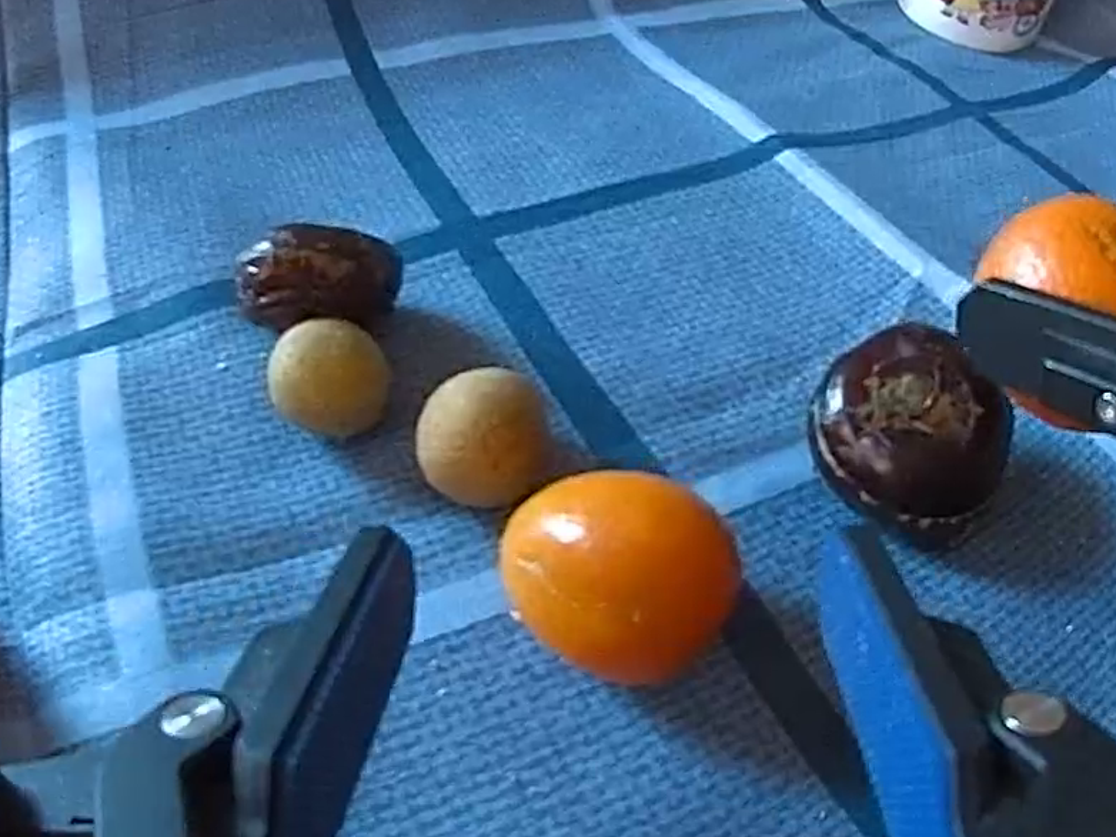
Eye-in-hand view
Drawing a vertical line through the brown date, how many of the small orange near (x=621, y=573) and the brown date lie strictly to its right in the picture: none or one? one
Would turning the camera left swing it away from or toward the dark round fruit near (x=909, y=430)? away from
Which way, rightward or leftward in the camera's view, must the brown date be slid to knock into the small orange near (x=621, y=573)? rightward
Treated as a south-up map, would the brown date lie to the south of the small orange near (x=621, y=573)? yes
